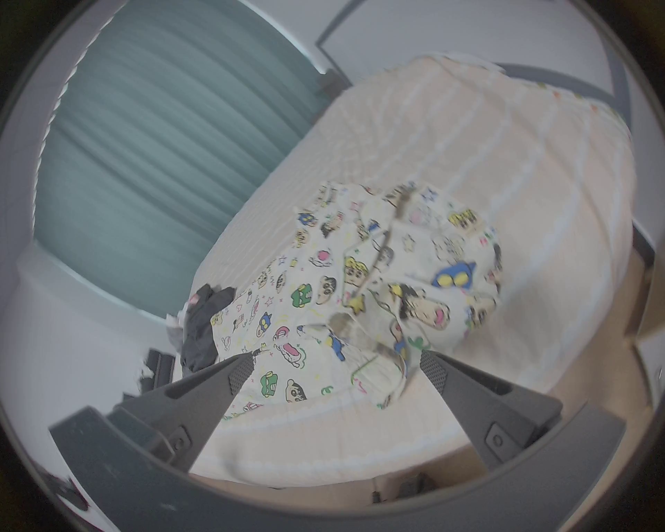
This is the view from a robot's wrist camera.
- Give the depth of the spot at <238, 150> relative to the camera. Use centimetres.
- 122.0 centimeters
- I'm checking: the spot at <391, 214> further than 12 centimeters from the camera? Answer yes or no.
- yes
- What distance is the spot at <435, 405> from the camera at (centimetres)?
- 13.1 centimeters
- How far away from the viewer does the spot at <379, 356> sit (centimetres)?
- 16.2 centimeters
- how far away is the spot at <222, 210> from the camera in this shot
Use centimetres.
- 146.3 centimeters
